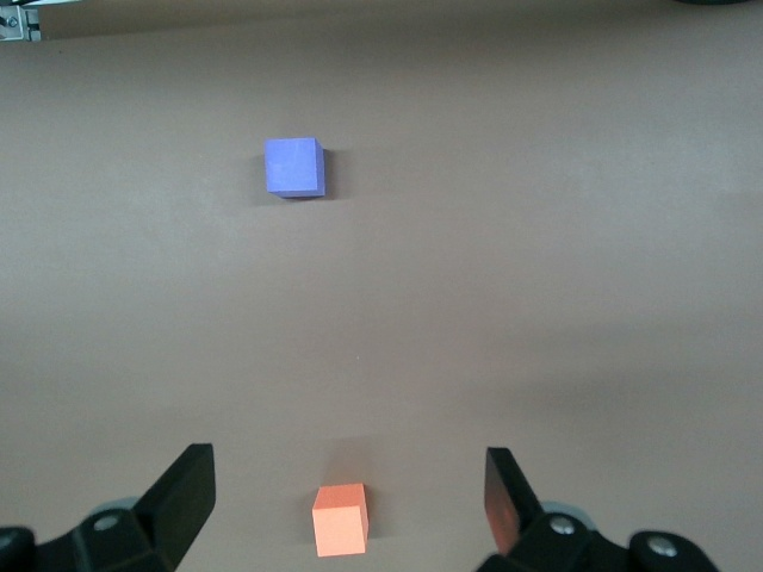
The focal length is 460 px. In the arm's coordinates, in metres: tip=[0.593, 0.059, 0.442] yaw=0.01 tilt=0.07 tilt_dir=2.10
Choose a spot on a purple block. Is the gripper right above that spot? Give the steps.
Purple block: at (295, 165)
Going straight down, the gripper lands at: (384, 313)
Gap right in the image ≈ -0.098 m
Gap up in the image ≈ 0.180 m
Image right, in the arm's axes = (cos(yaw), sin(yaw)) = (cos(0.01), sin(0.01)) = (1.000, 0.010)
Image up, in the arm's axes = (-sin(yaw), cos(yaw)) = (-0.010, 1.000)
Move = gap right × image right + gap up × image up = -0.098 × (1.000, 0.010) + 0.180 × (-0.010, 1.000) = (-0.100, 0.179) m
Goal = tip + move = (0.593, 0.059) + (-0.100, 0.179) = (0.493, 0.238) m
Distance to move = √((-0.100)² + 0.179²) = 0.205 m
Lined up (within 0.02 m)? 0.205 ≥ 0.02, so no
